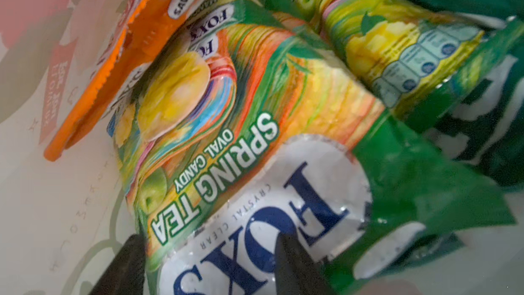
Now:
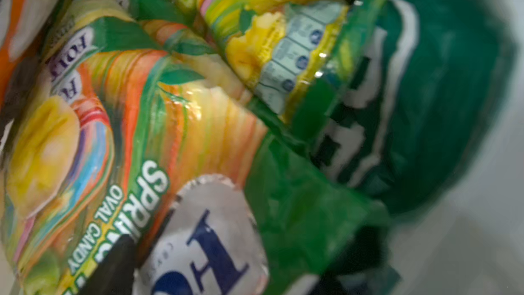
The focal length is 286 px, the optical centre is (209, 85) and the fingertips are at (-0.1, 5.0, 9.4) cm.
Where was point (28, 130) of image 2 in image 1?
[164, 74]
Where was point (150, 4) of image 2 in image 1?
out of view
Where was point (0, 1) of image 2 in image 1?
out of view
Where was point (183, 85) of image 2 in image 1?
[309, 60]
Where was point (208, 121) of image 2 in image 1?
[324, 92]
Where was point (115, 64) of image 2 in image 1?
[250, 33]
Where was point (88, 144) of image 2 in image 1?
[214, 92]
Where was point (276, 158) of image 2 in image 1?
[392, 131]
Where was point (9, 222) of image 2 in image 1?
[133, 143]
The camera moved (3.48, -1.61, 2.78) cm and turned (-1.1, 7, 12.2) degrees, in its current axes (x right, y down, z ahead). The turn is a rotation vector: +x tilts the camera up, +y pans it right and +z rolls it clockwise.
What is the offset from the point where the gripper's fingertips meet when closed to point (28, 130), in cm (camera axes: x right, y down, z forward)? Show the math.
In image 1: (164, 74)
Lens distortion: small
With the camera's turn undone = (164, 74) rotated by (1.1, -7, -12.2) degrees = (126, 82)
Disparity in x = 126 − 28 = 98 px
Pixels from centre = 126 − 209 = -83 px
Depth = (focal length × move right − pixels from centre × move ahead) ÷ disparity = (286 × 3.48 − (-83) × 2.78) ÷ 98 = (995.28 − (-230.74)) ÷ 98 = 1226.02 ÷ 98 = 12.5 cm
Right of the camera ≈ -7.9 cm
Down from the camera ≈ 1.8 cm
From the fingertips = (right, down, depth) − fingertips = (-7.9, 1.8, 12.5) − (-0.1, 5.0, 9.4) = (-7.8, -3.2, 3.1) cm
Between the fingers? no
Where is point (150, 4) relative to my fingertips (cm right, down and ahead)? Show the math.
In image 1: out of view, so can't triangulate
Estimated depth ≈ 12.8 cm
Right of the camera ≈ -2.7 cm
Down from the camera ≈ -3.4 cm
From the fingertips = (right, down, depth) − fingertips = (-2.7, -3.4, 12.8) − (-0.1, 5.0, 9.4) = (-2.6, -8.4, 3.4) cm
Between the fingers? no
